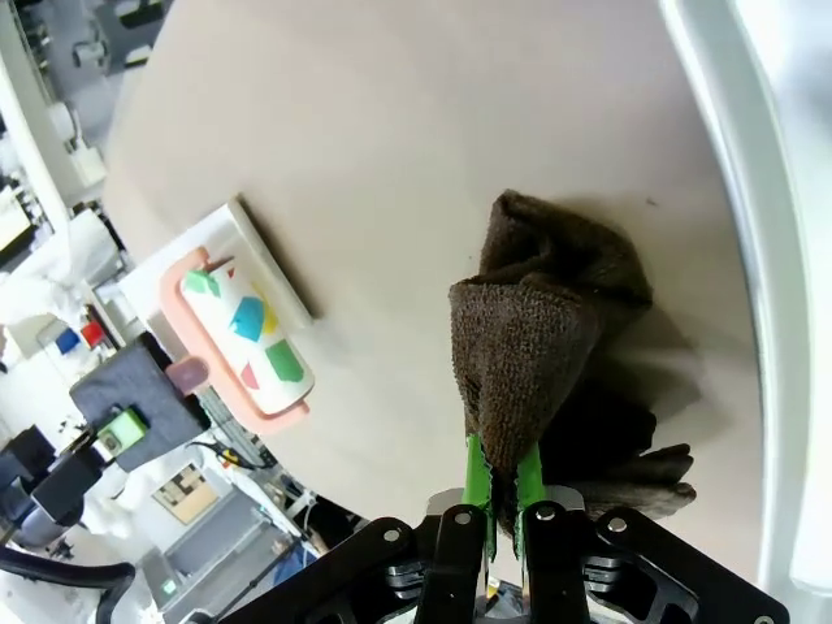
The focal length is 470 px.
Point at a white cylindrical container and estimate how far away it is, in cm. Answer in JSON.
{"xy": [229, 304], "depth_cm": 27.1}
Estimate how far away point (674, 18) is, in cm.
7.8
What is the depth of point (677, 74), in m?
0.104
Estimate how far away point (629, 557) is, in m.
0.079
